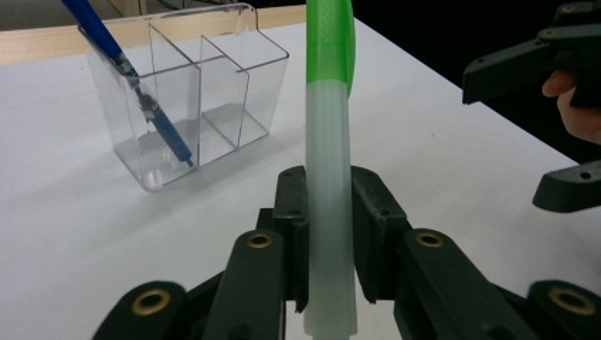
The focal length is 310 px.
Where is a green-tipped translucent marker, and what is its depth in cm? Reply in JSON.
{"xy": [328, 184], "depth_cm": 8.9}
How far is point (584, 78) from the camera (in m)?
0.168
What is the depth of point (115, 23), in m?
0.191
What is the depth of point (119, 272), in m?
0.190
